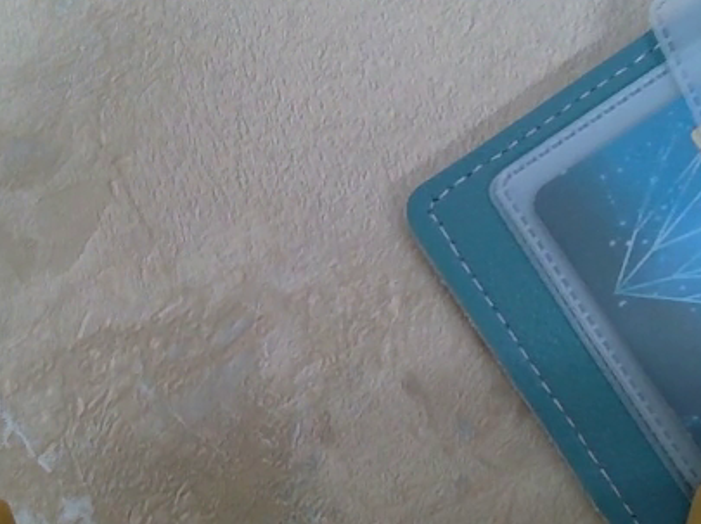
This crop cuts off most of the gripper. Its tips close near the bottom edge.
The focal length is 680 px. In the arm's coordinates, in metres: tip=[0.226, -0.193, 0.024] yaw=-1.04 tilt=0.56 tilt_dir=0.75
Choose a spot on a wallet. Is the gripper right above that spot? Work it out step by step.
Wallet: pixel (667, 248)
Spot straight below the gripper: (354, 500)
Error right in the picture ≈ 0.044 m
Error up in the picture ≈ 0.038 m
Picture right, in the arm's axes = (cos(yaw), sin(yaw)) = (cos(-1.04), sin(-1.04)) = (0.506, -0.862)
Picture up, in the arm's axes = (-sin(yaw), cos(yaw)) = (0.862, 0.506)
Move = error right * picture right + error up * picture up = 0.044 * (0.506, -0.862) + 0.038 * (0.862, 0.506) = (0.055, -0.019) m
Goal = tip + move = (0.226, -0.193) + (0.055, -0.019) = (0.281, -0.212) m
Distance to move = sqrt(0.055^2 + (-0.019)^2) = 0.058 m
Lined up (within 0.02 m)? 0.058 >= 0.02, so no
